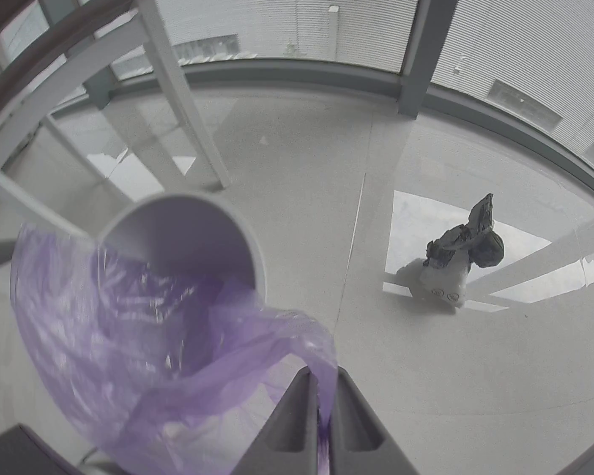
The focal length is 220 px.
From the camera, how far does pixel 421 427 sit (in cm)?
27.5

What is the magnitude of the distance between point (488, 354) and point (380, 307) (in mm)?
265

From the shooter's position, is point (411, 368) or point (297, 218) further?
point (297, 218)

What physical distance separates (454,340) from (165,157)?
879 mm

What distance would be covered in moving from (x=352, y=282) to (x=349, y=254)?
5.8 cm

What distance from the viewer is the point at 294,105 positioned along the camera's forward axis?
2.165ft

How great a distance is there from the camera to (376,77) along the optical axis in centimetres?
62.1

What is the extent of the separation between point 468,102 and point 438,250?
635mm

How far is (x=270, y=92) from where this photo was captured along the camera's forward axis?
2.312ft

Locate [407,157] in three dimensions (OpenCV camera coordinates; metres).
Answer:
(0.291, -0.218, 0.529)

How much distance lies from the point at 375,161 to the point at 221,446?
0.706 m

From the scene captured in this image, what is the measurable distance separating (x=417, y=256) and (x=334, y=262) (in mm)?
178

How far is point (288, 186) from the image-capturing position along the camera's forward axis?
1.685 ft

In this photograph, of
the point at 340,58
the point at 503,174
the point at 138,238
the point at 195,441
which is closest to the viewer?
the point at 138,238

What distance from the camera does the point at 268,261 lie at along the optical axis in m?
0.441

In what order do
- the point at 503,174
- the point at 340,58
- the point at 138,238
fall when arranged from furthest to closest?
the point at 340,58, the point at 503,174, the point at 138,238

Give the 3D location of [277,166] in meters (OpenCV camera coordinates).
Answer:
(-0.049, -0.178, 0.544)

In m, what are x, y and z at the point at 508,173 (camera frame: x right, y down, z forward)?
(0.652, -0.217, 0.493)

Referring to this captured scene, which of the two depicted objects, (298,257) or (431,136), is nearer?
(298,257)

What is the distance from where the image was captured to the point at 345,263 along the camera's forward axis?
0.424 meters

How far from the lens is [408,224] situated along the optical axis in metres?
0.448

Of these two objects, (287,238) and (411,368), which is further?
(287,238)

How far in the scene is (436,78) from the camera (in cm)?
57.4
